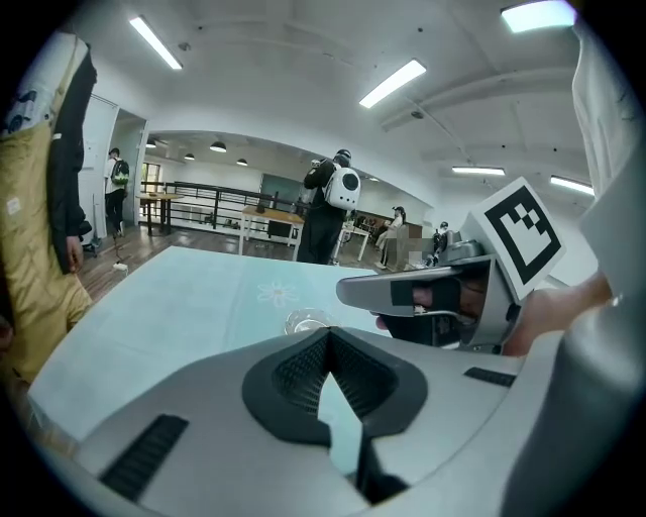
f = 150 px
quick q: the point at (x=456, y=183) under 1 metre from the cam? Write 1 for yes and 0 for no. Answer: 0
Camera distance of the point at (x=447, y=183) (meters)? Answer: Approximately 3.79 metres.
Estimate the depth separation of the point at (x=299, y=123) relative to the point at (x=333, y=385). Give it in meters. Answer: Approximately 2.24 metres.
I want to know how far the point at (x=315, y=133) is from the camera. Give it in meters. Answer: Approximately 2.68 metres.
